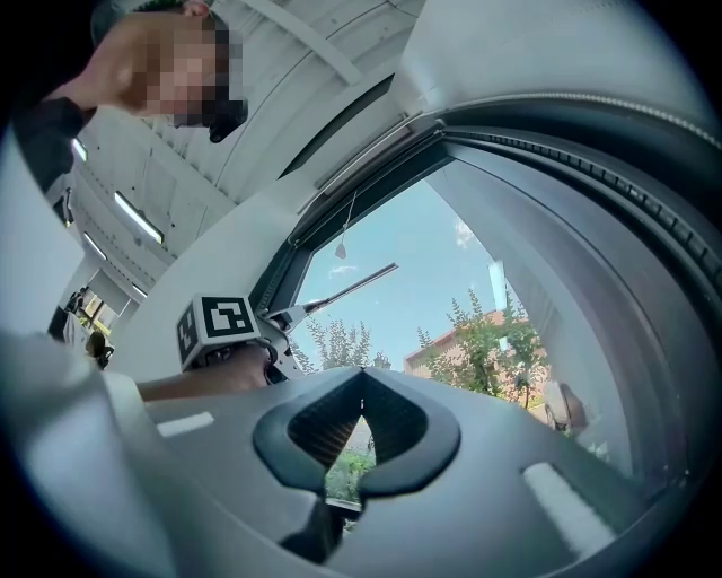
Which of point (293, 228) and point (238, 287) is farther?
point (293, 228)

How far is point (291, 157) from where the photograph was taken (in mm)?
1059

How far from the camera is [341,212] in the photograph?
1.810 ft

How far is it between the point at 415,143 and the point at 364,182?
7.35 inches

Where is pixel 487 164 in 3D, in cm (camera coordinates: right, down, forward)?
(23.0, -22.5, 23.8)

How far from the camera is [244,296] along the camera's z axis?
18.6cm

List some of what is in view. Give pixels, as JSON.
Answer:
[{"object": "blade", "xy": [350, 285]}]

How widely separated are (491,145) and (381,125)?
0.99 meters

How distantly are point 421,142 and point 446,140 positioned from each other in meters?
0.07

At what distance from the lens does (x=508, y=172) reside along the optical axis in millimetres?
191

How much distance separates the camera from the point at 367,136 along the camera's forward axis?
87.7cm

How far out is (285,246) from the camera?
2.171 ft

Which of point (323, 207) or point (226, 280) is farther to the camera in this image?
point (323, 207)

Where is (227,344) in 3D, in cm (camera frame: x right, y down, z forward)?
(-14.3, 6.3, 14.4)

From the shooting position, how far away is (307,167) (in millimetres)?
1037

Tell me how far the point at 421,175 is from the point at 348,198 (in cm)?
24.5

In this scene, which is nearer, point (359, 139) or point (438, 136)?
point (438, 136)

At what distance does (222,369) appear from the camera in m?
0.13
